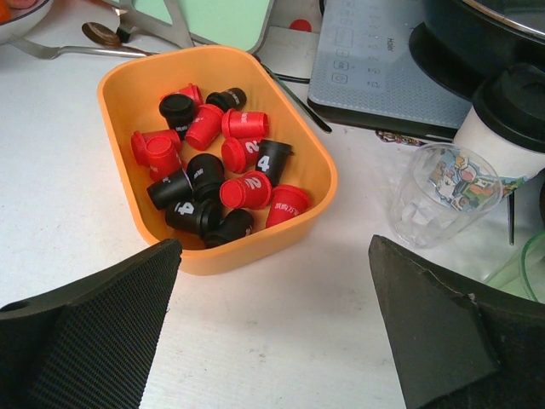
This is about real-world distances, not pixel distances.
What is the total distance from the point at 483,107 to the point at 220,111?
239mm

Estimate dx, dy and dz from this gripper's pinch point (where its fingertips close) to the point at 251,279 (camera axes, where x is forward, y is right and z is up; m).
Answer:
(0.134, -0.014, -0.043)

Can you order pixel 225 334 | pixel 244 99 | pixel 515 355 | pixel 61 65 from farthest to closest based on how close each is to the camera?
pixel 61 65 > pixel 244 99 > pixel 225 334 > pixel 515 355

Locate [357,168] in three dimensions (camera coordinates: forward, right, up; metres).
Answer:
(0.361, 0.089, 0.041)

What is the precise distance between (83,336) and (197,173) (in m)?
0.234

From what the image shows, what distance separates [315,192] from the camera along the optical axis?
301 mm

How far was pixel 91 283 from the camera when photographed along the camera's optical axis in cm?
9.4

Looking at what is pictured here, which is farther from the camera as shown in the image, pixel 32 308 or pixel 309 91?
pixel 309 91

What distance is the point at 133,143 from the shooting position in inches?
12.84

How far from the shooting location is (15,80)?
40.9cm

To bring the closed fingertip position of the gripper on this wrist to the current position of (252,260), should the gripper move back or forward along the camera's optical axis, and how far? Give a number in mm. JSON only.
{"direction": "forward", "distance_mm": 129}

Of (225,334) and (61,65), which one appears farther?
(61,65)

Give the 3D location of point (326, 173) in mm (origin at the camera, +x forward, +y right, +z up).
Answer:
(277, 43, 27)

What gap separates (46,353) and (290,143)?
0.924 ft

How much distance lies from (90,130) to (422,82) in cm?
37.7

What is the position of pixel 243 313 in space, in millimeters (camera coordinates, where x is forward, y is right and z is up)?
(267, -25, -85)

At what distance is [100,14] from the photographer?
49.5 cm

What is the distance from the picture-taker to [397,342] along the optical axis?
11.7 cm

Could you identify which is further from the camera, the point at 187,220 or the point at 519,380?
the point at 187,220

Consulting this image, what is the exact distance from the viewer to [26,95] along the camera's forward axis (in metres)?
0.396

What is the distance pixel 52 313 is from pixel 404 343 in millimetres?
102

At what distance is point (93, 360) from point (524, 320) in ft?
0.305

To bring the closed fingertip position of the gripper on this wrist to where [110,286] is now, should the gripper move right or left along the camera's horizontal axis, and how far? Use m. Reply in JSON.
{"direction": "left", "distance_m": 0.039}

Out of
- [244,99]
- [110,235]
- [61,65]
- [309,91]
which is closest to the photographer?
[110,235]

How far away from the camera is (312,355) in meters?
0.252

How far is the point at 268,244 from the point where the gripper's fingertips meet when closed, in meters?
0.109

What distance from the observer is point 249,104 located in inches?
15.20
